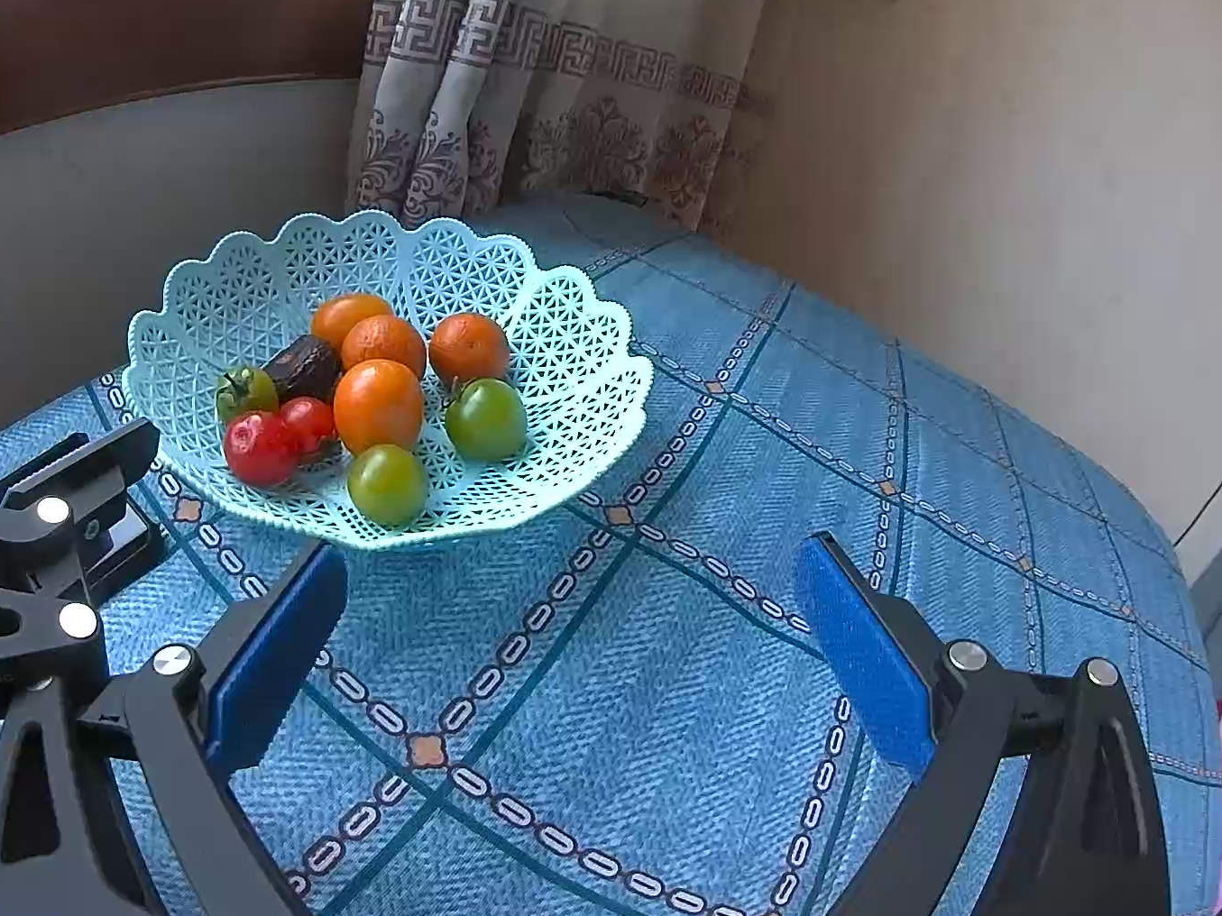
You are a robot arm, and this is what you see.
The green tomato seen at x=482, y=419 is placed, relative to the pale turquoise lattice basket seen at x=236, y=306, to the right in this shot.
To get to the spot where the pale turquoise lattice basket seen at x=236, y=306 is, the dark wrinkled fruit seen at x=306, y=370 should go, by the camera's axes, 0.051 m to the left, 0.032 m up and 0.018 m forward.
